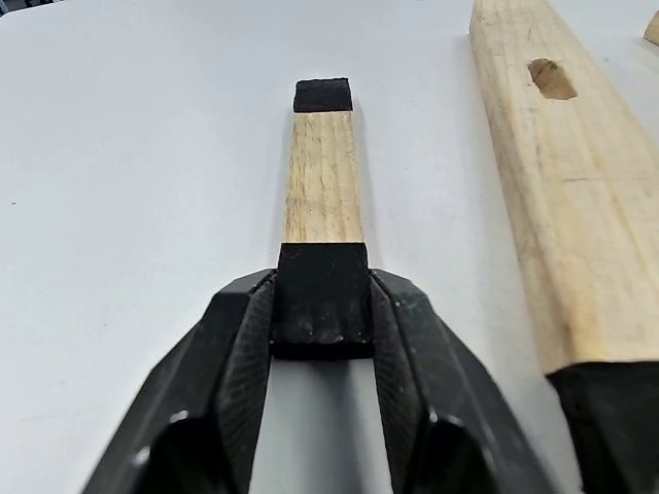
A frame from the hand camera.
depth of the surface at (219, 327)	0.064 m
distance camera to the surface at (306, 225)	0.110 m
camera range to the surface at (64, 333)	0.103 m
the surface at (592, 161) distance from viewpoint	0.095 m
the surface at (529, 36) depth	0.137 m
